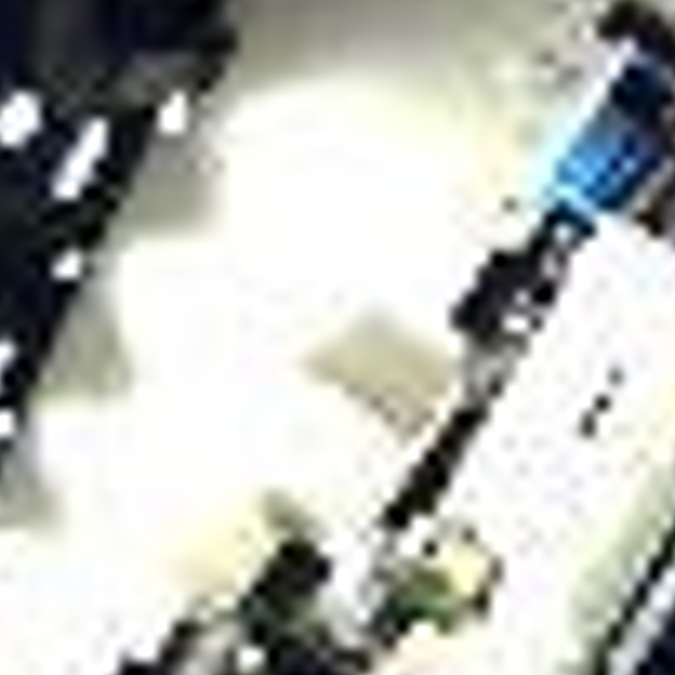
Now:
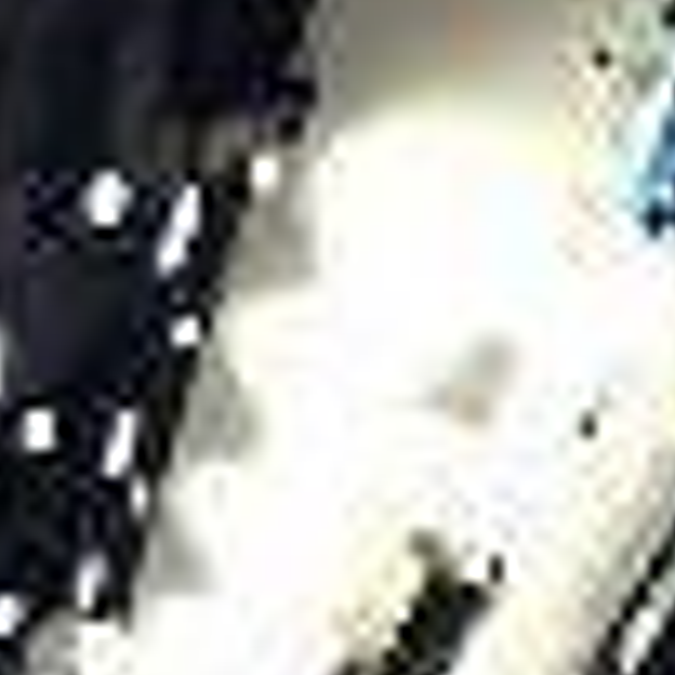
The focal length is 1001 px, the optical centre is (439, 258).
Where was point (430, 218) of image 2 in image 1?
[330, 186]
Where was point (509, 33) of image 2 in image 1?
[434, 17]
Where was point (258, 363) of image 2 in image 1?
[137, 306]
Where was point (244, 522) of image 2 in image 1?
[105, 462]
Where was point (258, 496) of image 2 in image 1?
[121, 438]
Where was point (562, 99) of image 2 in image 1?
[478, 90]
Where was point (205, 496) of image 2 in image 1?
[66, 431]
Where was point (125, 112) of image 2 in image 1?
[50, 33]
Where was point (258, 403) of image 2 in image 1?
[132, 346]
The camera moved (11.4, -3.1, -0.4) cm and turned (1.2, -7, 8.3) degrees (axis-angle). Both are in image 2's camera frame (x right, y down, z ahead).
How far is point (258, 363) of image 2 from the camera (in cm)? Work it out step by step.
In image 1: (137, 306)
Lens distortion: too large to triangulate
Depth ≈ 725.9 cm
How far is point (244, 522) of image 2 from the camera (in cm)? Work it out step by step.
In image 1: (105, 462)
Lens distortion: too large to triangulate
Depth ≈ 740.5 cm
